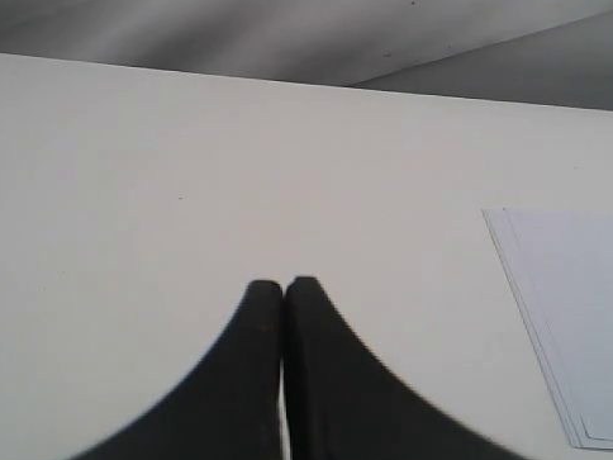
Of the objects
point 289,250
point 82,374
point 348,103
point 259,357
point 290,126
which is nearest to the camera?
point 259,357

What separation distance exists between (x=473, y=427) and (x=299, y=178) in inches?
10.14

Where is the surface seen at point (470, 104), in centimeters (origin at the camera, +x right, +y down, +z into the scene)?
(17.7, -13.6, 67.6)

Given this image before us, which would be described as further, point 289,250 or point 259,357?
point 289,250

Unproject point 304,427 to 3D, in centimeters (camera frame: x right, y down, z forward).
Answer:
(0.0, 2.5, 8.1)

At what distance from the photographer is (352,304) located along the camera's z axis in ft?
1.319

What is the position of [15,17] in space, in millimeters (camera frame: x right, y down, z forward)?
(-372, -272, 771)

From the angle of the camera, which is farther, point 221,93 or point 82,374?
point 221,93

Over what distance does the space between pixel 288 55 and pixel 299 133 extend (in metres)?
0.239

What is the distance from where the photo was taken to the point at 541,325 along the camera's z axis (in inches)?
15.69

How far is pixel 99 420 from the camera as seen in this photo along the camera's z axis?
0.322 metres

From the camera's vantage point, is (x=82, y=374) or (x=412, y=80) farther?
(x=412, y=80)

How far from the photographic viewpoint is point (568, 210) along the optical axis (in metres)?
0.508

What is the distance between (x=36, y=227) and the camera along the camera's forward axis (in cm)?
44.8

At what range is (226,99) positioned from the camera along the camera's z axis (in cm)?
65.0

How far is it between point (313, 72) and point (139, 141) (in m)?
0.317

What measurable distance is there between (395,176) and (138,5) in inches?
16.92

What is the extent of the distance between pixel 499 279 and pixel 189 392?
1.256 feet

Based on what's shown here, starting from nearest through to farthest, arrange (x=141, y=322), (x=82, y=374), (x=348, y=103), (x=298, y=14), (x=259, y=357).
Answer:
(x=259, y=357) < (x=82, y=374) < (x=141, y=322) < (x=348, y=103) < (x=298, y=14)

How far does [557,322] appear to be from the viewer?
40.1cm

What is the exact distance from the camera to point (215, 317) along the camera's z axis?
1.266 feet

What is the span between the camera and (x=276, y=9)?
0.749 meters

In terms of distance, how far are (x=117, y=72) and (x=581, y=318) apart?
21.10 inches
